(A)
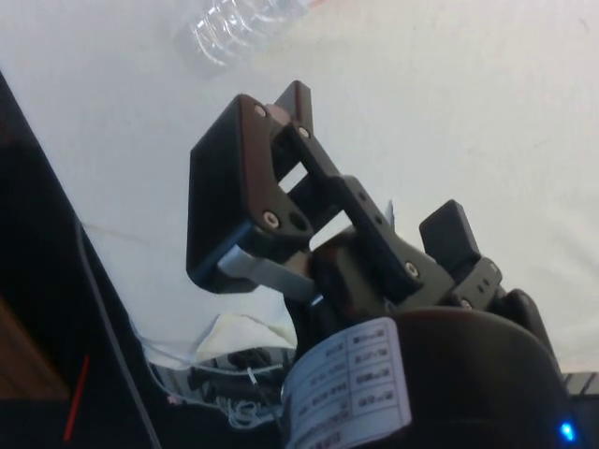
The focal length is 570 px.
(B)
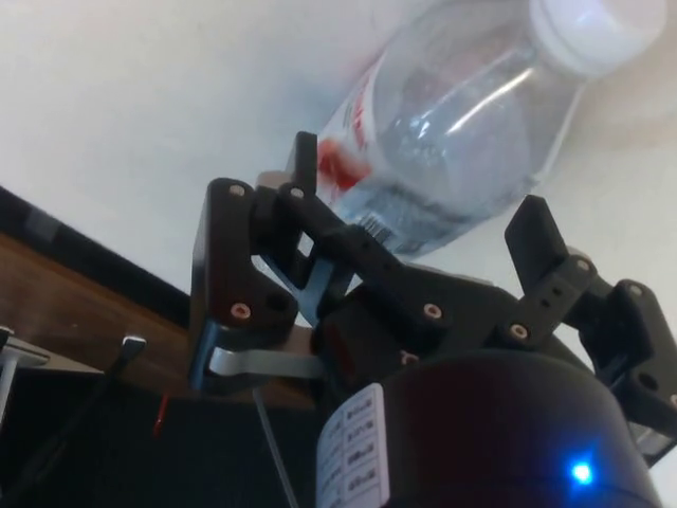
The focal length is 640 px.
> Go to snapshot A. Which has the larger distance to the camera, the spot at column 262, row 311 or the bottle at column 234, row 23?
spot at column 262, row 311
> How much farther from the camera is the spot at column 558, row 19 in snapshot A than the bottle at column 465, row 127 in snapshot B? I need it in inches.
12.0
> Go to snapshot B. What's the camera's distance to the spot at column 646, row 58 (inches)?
8.8
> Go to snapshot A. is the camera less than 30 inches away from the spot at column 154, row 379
no
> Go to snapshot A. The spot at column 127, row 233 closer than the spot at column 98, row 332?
yes
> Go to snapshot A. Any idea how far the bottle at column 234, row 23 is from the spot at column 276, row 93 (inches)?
3.1
